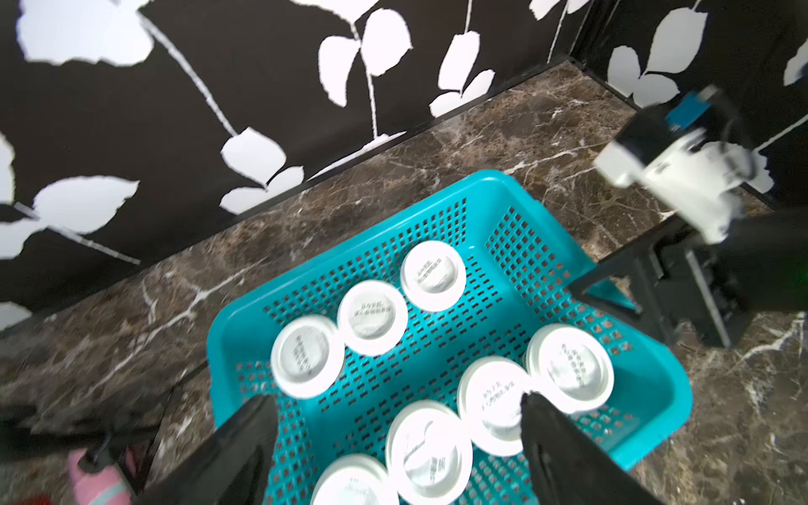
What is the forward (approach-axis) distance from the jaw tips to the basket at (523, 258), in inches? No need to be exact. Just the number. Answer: 9
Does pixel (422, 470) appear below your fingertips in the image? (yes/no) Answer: Yes
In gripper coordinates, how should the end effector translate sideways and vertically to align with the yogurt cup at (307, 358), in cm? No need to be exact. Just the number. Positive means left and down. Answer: (+9, +13)
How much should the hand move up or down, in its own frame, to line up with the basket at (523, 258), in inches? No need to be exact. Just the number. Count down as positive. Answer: +3
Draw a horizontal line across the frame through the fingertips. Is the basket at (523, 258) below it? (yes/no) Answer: No
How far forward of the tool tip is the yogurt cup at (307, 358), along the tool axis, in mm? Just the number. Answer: 139
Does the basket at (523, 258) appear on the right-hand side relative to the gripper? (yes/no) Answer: Yes
